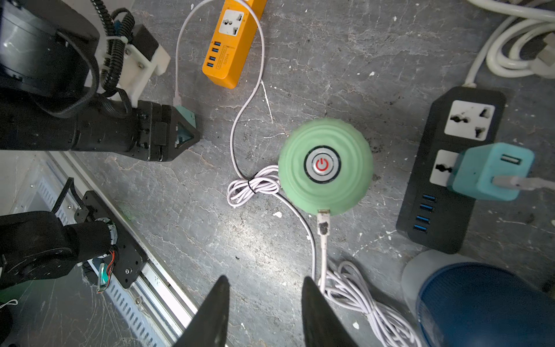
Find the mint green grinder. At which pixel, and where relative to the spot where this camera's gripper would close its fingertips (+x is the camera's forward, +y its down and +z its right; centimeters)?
[326, 166], offset (6.2, -5.6, 4.7)

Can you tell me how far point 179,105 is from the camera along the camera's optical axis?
0.346 metres

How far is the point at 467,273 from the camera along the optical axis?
0.521ft

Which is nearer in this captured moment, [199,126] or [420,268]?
[420,268]

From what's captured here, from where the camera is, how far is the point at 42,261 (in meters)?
0.261

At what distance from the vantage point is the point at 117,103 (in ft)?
0.690

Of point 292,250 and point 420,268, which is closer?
point 420,268

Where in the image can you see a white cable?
[323,223]

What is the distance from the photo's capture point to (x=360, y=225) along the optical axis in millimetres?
249

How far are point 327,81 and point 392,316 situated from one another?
286 mm

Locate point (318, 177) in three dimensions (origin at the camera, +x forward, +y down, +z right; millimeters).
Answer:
(159, 3, 42)

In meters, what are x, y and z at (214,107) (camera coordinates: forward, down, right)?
(0.324, -0.103, -0.088)

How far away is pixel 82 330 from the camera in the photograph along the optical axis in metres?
0.390

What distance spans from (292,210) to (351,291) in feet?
0.375

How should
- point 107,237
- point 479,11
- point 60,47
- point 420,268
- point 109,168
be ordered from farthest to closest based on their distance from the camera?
point 109,168
point 107,237
point 479,11
point 420,268
point 60,47

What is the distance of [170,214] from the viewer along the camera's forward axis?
340 millimetres

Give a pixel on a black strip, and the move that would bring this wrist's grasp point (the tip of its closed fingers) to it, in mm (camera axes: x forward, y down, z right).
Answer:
(453, 168), offset (100, -56, 188)

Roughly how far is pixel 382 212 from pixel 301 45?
9.55 inches

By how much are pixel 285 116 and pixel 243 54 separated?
114mm

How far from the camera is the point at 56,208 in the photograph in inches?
15.86
